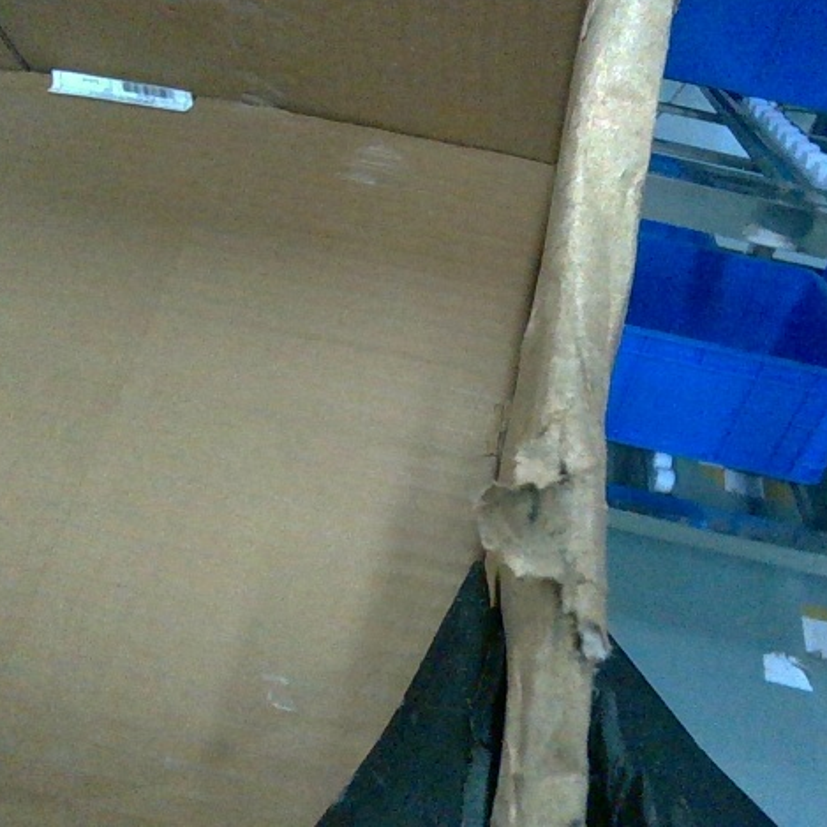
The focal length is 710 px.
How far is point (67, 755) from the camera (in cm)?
22.2
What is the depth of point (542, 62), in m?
0.248
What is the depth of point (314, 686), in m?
0.229
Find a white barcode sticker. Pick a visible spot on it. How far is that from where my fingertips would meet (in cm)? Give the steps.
Where the fingertips would meet: pixel (514, 576), depth ≈ 10.1 cm
White barcode sticker: pixel (80, 85), depth ≈ 32.1 cm
Forward = object depth - fingertip depth = 32.1 - 10.1 = 22.0 cm
Right of the fingertips ≈ -17.8 cm
Down from the fingertips ≈ -17.4 cm
Straight-line distance = √(forward² + right² + down²) = √(22.0² + (-17.8)² + (-17.4)²) = 33.2 cm
